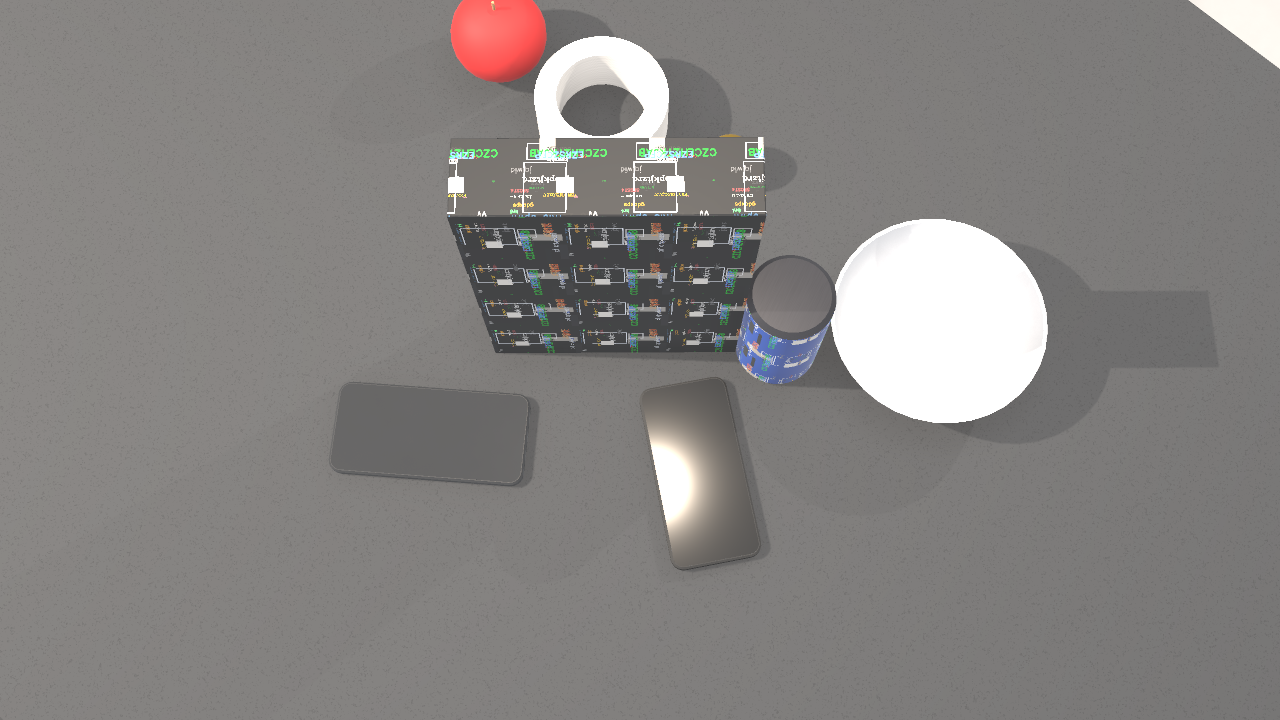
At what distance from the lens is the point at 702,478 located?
39.42 inches

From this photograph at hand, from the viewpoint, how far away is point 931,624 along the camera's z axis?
3.200ft

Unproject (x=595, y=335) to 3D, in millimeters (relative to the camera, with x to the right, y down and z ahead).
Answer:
(-35, -19, 998)

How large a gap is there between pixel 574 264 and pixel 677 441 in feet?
0.704

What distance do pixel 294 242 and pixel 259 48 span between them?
19.1 centimetres

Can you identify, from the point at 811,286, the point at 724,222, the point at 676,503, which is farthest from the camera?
the point at 676,503

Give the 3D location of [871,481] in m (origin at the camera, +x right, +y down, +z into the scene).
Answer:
(0.183, 0.096, 1.009)

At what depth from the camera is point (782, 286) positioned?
92.8cm

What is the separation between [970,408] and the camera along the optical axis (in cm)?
99.8

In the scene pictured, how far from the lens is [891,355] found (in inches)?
40.79

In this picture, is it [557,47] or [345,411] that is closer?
[345,411]

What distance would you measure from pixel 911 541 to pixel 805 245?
0.853ft

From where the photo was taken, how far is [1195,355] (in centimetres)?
104.0

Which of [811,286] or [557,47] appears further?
[557,47]

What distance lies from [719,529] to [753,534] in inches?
1.05

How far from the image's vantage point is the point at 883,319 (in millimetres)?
1045

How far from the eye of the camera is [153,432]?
1.021m
